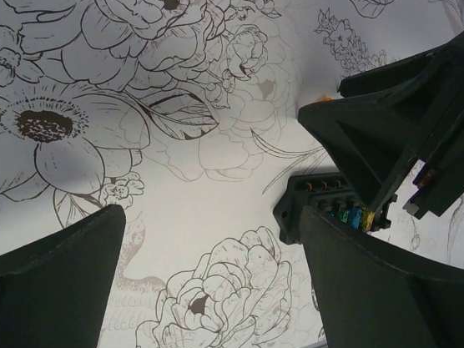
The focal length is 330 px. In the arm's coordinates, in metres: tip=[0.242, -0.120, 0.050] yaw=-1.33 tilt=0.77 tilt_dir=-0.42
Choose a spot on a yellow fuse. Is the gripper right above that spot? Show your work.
Yellow fuse: at (365, 219)
Going straight down, the gripper lands at: (162, 183)
Offset right in the picture ≈ 0.147 m
Offset up in the picture ≈ -0.044 m
Picture right, in the arm's axes = (cos(yaw), sin(yaw)) = (cos(-1.33), sin(-1.33)) = (0.238, -0.971)
Picture up, in the arm's axes = (-sin(yaw), cos(yaw)) = (0.971, 0.238)
Move = offset right * picture right + offset up * picture up = 0.147 * (0.238, -0.971) + (-0.044) * (0.971, 0.238) = (-0.008, -0.153) m
Target = tip + move = (0.242, -0.120) + (-0.008, -0.153) = (0.234, -0.273) m
Length of the move = sqrt((-0.008)^2 + (-0.153)^2) = 0.153 m
Lined up (within 0.02 m)? 0.153 >= 0.02, so no
